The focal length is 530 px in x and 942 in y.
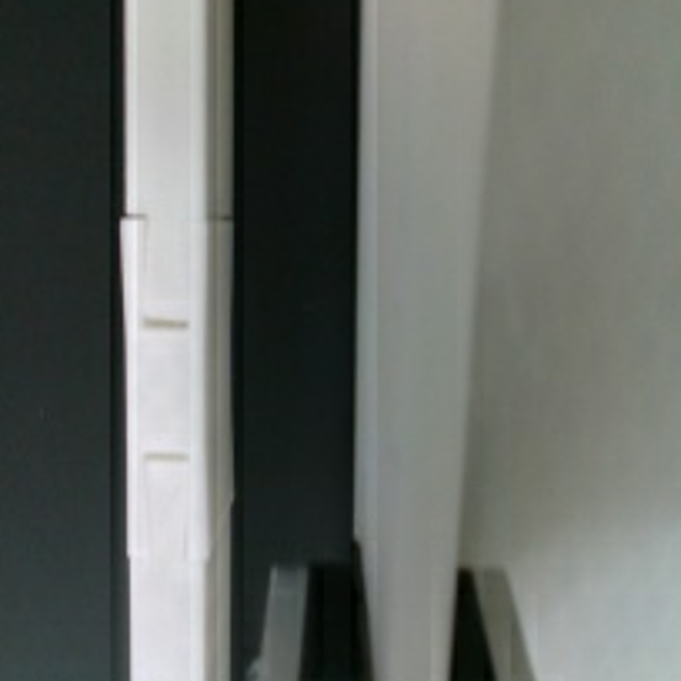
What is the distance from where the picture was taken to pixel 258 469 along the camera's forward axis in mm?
170

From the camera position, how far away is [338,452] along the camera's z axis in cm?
16.8

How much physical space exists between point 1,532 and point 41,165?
0.068 meters

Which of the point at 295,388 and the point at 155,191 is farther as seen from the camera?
the point at 295,388

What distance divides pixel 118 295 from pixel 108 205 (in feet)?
0.052

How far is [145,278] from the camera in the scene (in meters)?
0.138

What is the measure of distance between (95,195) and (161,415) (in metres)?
0.052

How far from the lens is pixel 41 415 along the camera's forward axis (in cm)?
17.1

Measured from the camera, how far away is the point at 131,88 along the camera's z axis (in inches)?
5.30

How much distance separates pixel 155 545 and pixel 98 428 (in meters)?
0.042

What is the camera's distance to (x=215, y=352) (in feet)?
0.469

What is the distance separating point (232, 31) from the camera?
160mm

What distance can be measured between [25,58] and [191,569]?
4.03 inches

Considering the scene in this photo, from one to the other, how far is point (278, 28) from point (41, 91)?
7.3 centimetres

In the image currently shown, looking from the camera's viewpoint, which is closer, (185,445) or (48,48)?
(185,445)

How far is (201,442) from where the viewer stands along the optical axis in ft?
0.464

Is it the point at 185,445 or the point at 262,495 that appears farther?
the point at 262,495

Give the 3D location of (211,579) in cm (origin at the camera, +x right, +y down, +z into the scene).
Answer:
(-3.5, 3.7, 14.6)

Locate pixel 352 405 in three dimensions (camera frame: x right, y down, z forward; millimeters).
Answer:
(4, 12, 167)

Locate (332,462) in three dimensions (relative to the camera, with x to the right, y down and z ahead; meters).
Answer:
(-0.003, 0.022, 0.169)

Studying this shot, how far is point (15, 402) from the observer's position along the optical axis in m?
0.171
